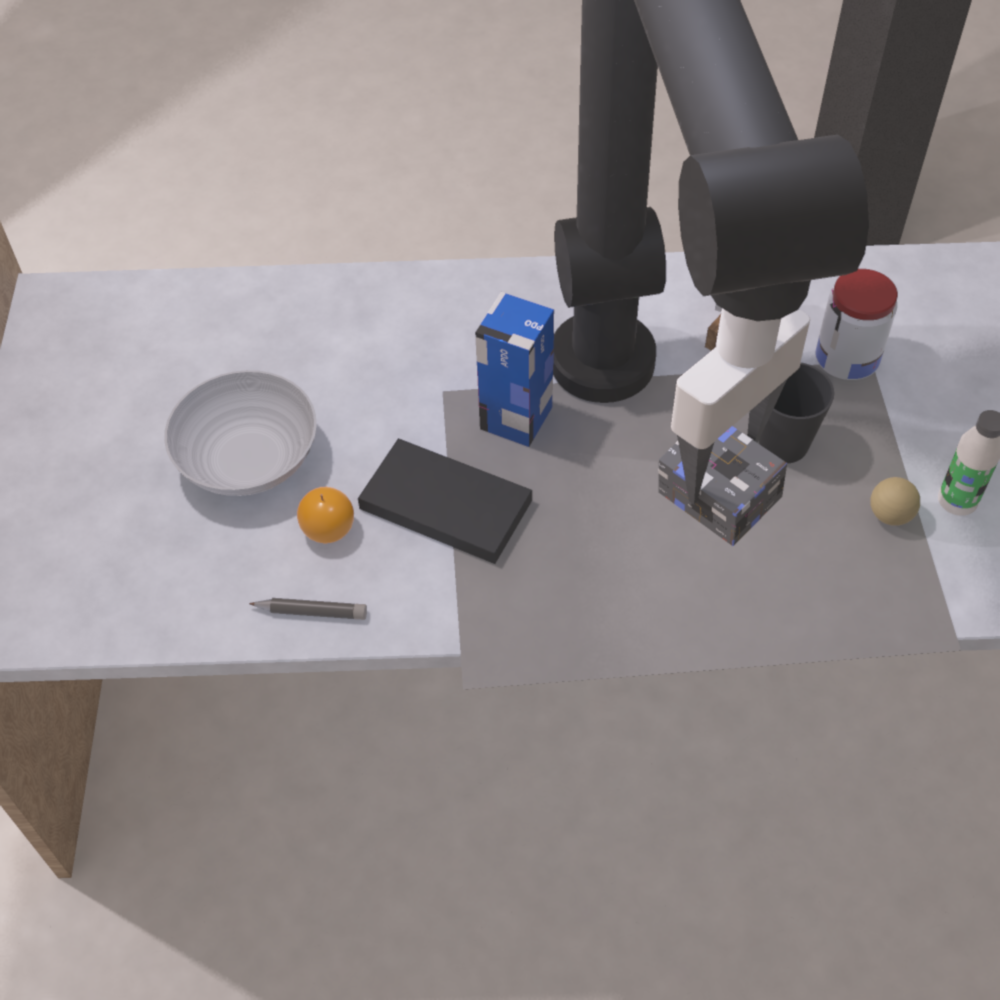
Query: Which one is more in the foreground, the surface at (x=195, y=482) or the box near (x=727, y=485)? Return JSON.
Result: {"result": "box near (x=727, y=485)"}
Query: What is the distance between the camera and the bottle near (x=972, y=466)? Report lengths in m. Return JSON.
Result: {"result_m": 1.56}
Query: the depth at the jar near (x=856, y=324)? Report lengths in m. Return JSON.
Result: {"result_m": 1.67}
